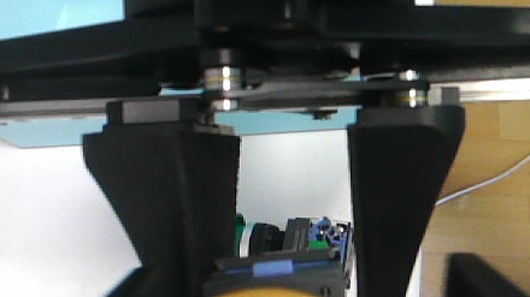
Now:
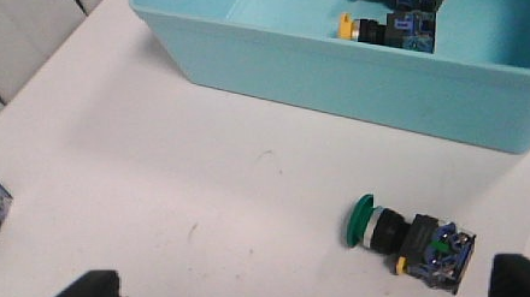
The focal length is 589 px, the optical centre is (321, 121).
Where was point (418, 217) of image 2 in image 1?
[290, 221]
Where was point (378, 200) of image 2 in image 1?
[246, 216]
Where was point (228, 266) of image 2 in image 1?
out of view
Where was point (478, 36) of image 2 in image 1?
hidden
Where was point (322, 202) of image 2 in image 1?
hidden
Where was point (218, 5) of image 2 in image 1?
hidden
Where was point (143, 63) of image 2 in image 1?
out of view
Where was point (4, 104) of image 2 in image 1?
out of view
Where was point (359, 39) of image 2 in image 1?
hidden
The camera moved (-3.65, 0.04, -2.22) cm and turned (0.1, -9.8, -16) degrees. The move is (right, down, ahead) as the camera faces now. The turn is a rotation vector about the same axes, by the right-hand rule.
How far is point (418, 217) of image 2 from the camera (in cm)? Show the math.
Match in image 1: (290, 221)
Lens distortion: small
With the camera's turn undone = (290, 221) rotated by (-0.1, 9.8, 16) degrees = (363, 224)
Shift in x = 363 − 418 = -55 px
Pixels from centre = 363 − 321 = 42 px
Depth = (focal length × move right − pixels from centre × move ahead) / shift = (589 × (-3.65) − 42 × (-2.22)) / (-55) = (-2149.85 − (-93.24)) / (-55) = -2056.61 / (-55) = 37.4 cm
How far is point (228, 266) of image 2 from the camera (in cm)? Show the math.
Match in image 1: out of view, so can't triangulate
Depth by eye ≈ 41.2 cm
